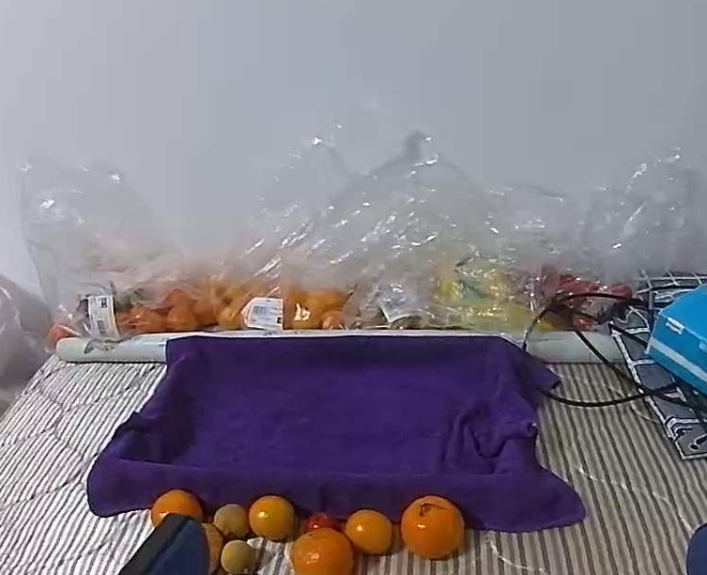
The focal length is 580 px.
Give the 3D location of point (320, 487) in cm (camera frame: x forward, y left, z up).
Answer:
(40.9, 2.7, -14.5)

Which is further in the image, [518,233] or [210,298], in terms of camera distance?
[210,298]

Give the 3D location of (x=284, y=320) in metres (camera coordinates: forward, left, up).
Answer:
(0.664, 0.080, -0.037)

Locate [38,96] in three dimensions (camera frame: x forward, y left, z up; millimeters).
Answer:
(709, 457, 280)

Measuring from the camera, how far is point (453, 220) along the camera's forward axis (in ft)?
2.121

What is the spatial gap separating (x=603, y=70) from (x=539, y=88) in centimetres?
8.3

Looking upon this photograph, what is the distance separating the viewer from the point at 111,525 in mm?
432

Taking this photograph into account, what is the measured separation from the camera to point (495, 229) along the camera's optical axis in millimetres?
629

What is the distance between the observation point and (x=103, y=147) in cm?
73.3

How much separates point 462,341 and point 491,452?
0.487 feet

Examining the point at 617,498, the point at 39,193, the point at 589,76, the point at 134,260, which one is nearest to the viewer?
the point at 617,498

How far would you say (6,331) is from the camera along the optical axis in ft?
2.397

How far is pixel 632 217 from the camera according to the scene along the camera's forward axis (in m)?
0.626

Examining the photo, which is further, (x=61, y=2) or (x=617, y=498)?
(x=61, y=2)

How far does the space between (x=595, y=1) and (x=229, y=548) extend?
67.9 centimetres

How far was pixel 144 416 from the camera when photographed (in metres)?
0.488

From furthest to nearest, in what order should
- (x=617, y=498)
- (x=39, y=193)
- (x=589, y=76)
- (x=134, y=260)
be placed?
1. (x=134, y=260)
2. (x=589, y=76)
3. (x=39, y=193)
4. (x=617, y=498)

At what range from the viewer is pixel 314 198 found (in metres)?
0.688

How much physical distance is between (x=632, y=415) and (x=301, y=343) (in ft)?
1.108

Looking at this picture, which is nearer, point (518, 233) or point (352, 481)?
point (352, 481)

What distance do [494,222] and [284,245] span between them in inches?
9.92

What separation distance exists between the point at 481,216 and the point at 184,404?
0.375 metres

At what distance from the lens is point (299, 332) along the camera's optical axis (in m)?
0.618
